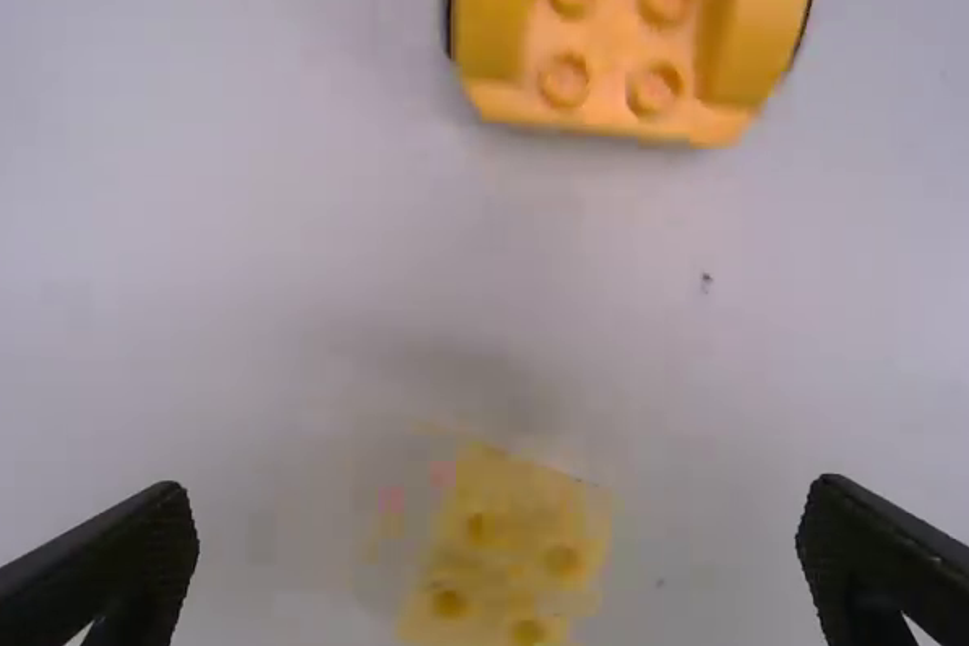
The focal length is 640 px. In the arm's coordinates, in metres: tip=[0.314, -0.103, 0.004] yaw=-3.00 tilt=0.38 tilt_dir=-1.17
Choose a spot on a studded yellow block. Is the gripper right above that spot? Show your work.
Studded yellow block: at (628, 12)
Going straight down, the gripper lands at: (519, 426)
Offset right in the picture ≈ 0.021 m
Offset up in the picture ≈ 0.079 m
Picture right, in the arm's axes = (cos(yaw), sin(yaw)) = (cos(-3.00), sin(-3.00)) = (-0.990, -0.141)
Picture up, in the arm's axes = (-sin(yaw), cos(yaw)) = (0.141, -0.990)
Move = offset right * picture right + offset up * picture up = 0.021 * (-0.990, -0.141) + 0.079 * (0.141, -0.990) = (-0.010, -0.081) m
Target = tip + move = (0.314, -0.103) + (-0.010, -0.081) = (0.304, -0.184) m
Length of the move = sqrt((-0.010)^2 + (-0.081)^2) = 0.082 m
Lined up (within 0.02 m)? 0.082 >= 0.02, so no
